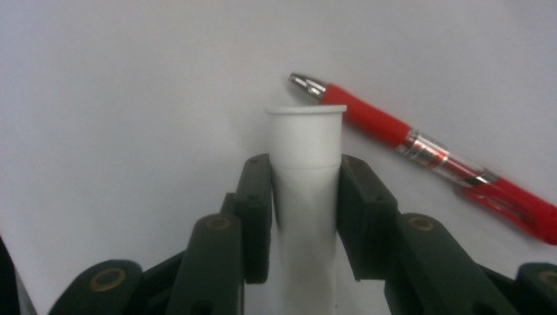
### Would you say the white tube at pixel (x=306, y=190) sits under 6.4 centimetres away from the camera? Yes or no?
no

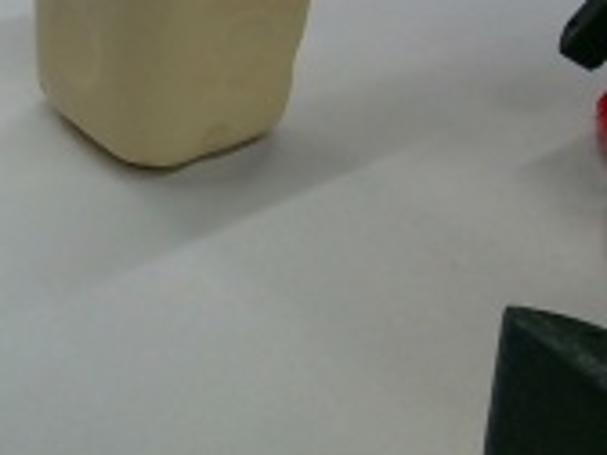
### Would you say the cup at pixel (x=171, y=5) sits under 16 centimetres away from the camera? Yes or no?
no

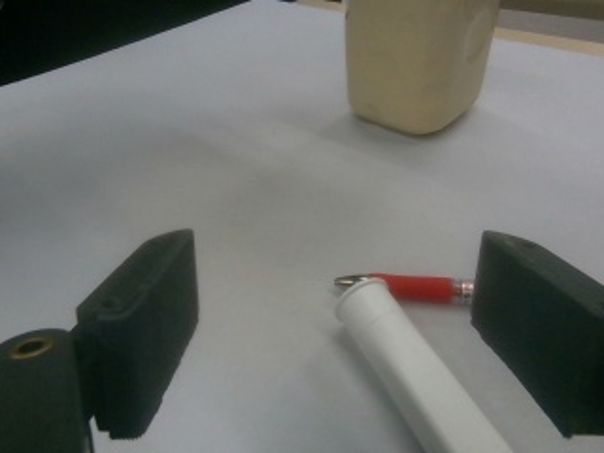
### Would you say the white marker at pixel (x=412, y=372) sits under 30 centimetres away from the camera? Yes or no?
yes

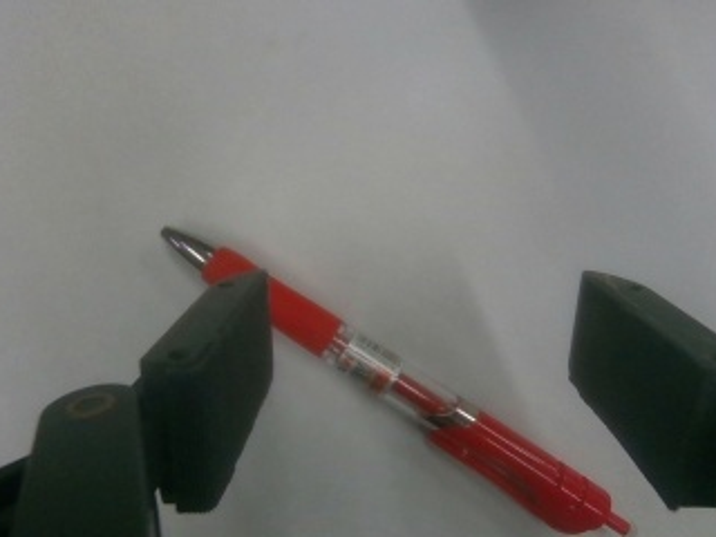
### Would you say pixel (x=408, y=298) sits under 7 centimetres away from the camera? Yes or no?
no

